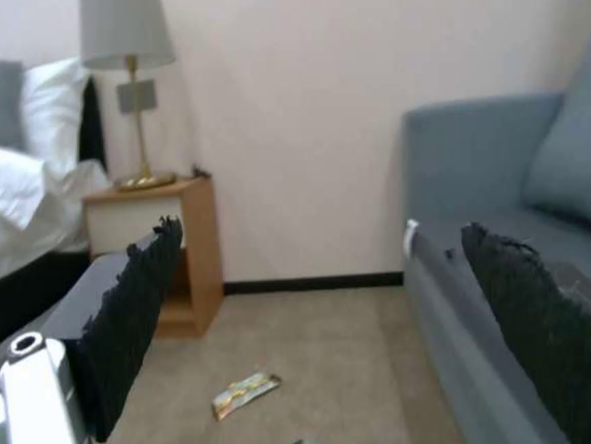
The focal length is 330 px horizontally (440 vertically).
The point at <514, 172> lies at roughly 116.6 cm from the camera.
Of the two, the point at <474, 59> and the point at <23, 190>, the one nearest the camera is the point at <23, 190>.
Of the pair the point at <454, 114> and the point at <280, 407>, the one farther out is the point at <454, 114>.
distance from the point at <82, 204> to the point at <23, 190> is roughly 27.3 cm
From the viewpoint of this photo, the point at <453, 211> is 121.7 cm away.
From the look of it, the point at <82, 204> is 119.1 cm from the camera.
Measured point to point, the point at <474, 59> and the point at <514, 172> are 38.0 cm apart.
